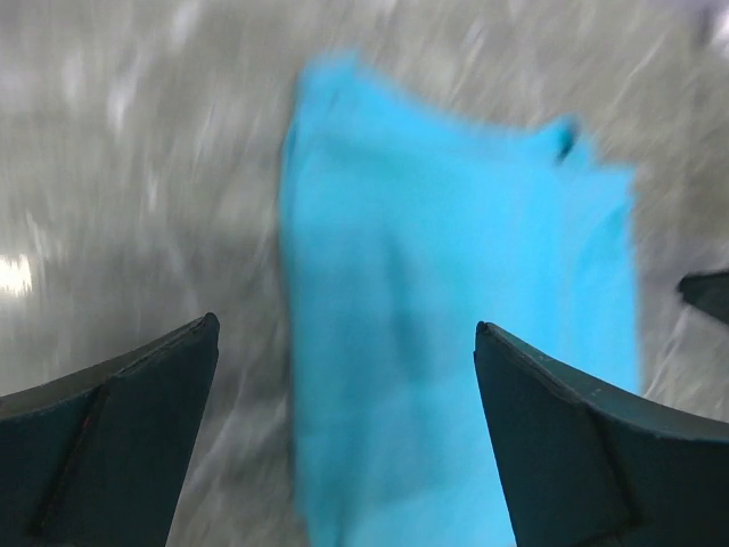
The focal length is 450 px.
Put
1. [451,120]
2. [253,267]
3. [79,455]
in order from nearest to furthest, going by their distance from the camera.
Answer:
[79,455] < [253,267] < [451,120]

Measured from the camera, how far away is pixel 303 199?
0.192m

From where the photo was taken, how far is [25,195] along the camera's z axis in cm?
14.5

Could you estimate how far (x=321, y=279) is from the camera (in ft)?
0.641

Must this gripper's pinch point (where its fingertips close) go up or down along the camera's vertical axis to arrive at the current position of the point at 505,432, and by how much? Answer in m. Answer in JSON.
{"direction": "down", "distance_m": 0.023}

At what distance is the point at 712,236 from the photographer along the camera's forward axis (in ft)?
1.328

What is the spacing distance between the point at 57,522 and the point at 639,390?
1.229ft

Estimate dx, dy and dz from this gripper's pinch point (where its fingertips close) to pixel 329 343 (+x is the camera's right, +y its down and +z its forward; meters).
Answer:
(-0.009, 0.012, 0.049)

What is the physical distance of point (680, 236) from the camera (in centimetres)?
37.4

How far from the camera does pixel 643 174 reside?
344 millimetres

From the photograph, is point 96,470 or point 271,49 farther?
point 271,49

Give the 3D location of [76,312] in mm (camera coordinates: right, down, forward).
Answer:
(-99, 13, 152)

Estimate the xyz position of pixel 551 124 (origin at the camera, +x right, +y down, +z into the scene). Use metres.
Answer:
(0.122, -0.098, 0.286)

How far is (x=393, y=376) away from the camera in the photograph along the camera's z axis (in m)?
0.215

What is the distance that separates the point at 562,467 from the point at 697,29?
47.7 cm

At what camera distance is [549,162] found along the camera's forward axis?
0.272m

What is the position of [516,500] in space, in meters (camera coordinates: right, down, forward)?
(0.038, 0.055, 0.108)

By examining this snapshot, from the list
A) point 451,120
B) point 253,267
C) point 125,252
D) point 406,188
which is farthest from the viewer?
point 451,120

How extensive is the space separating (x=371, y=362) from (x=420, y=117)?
0.127m

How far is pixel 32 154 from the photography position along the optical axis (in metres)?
0.146

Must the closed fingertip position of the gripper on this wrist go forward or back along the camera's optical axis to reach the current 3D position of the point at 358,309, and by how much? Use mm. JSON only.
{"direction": "forward", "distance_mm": 56}

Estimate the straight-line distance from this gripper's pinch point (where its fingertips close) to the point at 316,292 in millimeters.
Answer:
49

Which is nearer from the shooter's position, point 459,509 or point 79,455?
point 79,455

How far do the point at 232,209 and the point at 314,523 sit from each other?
0.464 feet

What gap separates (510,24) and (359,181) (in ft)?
0.511

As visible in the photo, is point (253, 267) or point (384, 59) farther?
point (384, 59)

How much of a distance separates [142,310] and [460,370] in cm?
15.2
